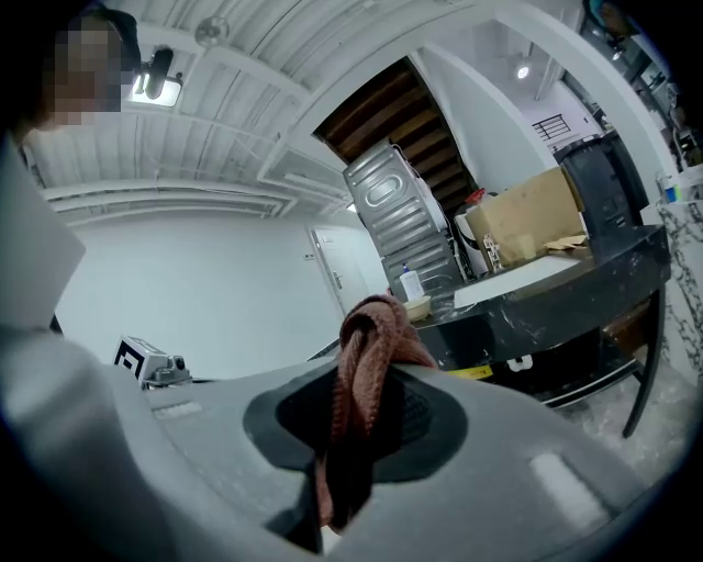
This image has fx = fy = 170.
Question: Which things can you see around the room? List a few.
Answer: Cloth, dark table, cardboard box, bottle, door, ceiling pipes

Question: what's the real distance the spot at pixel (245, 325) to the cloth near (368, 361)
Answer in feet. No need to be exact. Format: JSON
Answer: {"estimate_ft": 7}

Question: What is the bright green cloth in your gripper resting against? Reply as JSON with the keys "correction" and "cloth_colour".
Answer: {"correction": "The cloth in the gripper is not bright green.", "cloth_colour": "reddish brown"}

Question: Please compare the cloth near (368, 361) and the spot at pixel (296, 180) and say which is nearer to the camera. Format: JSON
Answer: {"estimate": "cloth near (368, 361)"}

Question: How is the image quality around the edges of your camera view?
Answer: The view is strongly curved by a wide-angle lens, and its corners fade to black.

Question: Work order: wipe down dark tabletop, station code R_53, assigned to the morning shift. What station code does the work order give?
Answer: R_53

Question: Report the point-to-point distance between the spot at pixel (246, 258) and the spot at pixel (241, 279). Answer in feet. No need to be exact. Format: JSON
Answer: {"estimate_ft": 1}

